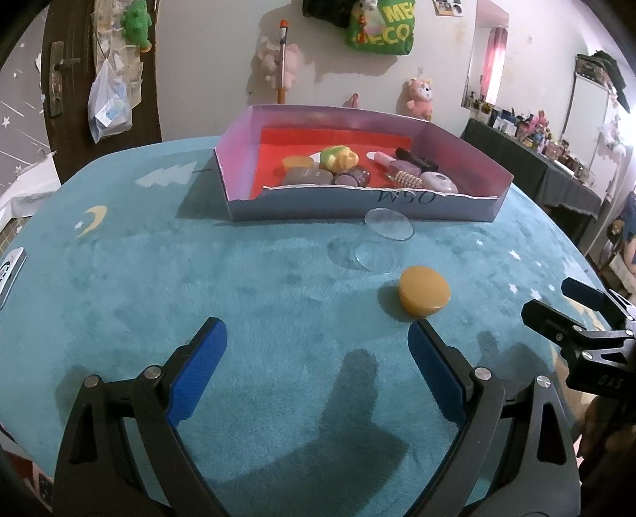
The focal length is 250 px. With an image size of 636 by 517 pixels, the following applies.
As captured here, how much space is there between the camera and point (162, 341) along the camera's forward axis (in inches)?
4.76

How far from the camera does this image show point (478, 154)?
264 mm

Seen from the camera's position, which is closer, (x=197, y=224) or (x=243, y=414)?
(x=243, y=414)

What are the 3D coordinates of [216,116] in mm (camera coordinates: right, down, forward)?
(-525, -724, 1074)

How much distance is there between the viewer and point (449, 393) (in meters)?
0.066

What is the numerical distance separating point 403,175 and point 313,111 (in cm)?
18.6

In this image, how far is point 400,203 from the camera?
209mm

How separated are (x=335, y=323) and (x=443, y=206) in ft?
0.539

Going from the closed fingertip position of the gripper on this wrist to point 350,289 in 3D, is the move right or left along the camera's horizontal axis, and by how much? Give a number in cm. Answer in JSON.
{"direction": "right", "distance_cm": 2.4}

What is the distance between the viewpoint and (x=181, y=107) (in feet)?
3.263

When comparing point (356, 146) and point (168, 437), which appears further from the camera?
point (356, 146)

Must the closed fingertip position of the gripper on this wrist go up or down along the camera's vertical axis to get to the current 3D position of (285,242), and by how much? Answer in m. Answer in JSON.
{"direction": "up", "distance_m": 0.044}

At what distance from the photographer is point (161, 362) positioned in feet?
0.364

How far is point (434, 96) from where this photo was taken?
1082 mm

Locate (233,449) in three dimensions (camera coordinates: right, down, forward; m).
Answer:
(-0.039, 0.093, 0.084)

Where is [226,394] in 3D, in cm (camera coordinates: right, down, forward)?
(-4.6, 7.2, 10.6)

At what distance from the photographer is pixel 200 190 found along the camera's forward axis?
24.9cm

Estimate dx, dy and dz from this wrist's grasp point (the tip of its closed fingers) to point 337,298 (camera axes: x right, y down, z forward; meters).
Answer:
(0.014, -0.006, 0.028)

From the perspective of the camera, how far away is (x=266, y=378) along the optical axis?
11.5cm

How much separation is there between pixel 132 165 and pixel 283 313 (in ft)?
1.268

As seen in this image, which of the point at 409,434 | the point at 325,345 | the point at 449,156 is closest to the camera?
the point at 409,434

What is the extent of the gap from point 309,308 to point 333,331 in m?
0.021

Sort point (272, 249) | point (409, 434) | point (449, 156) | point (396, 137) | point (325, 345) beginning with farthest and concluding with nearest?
point (396, 137) > point (449, 156) > point (272, 249) > point (325, 345) > point (409, 434)

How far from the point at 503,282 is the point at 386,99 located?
4.204ft

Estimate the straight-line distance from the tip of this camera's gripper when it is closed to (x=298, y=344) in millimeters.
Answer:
19
